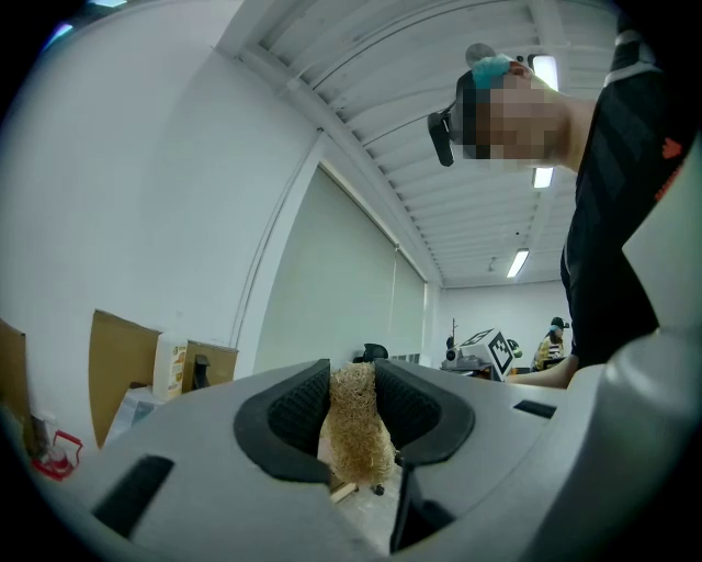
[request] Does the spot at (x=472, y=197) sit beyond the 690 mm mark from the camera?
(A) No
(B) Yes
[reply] (B)
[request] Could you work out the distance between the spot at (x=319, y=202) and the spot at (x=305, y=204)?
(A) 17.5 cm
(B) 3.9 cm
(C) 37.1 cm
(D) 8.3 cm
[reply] (A)
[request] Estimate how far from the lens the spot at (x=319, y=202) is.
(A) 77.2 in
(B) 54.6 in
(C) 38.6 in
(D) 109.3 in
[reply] (B)
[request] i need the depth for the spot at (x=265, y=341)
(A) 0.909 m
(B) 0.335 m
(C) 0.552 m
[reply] (A)
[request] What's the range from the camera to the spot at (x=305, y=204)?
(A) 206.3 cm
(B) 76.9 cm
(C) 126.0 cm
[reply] (C)
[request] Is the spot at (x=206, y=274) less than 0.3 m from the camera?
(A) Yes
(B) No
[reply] (B)
